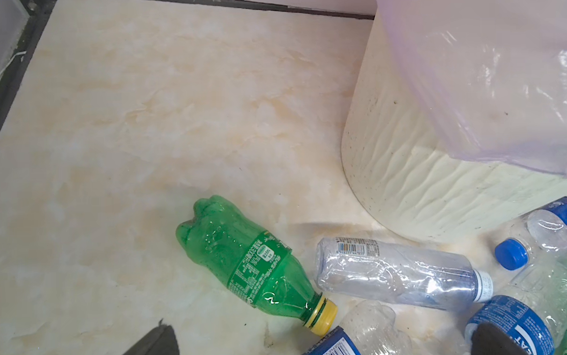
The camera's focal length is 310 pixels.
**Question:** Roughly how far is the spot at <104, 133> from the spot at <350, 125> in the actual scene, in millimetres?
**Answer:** 290 millimetres

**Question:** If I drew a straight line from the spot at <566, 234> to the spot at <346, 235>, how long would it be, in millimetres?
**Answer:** 248 millimetres

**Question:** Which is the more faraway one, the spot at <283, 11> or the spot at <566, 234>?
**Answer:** The spot at <283, 11>

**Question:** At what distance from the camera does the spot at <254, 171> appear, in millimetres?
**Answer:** 389 millimetres

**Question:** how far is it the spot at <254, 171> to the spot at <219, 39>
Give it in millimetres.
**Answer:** 218 millimetres

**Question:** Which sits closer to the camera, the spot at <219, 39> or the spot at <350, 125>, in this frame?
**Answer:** The spot at <350, 125>

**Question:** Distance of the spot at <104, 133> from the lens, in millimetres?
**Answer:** 397 millimetres

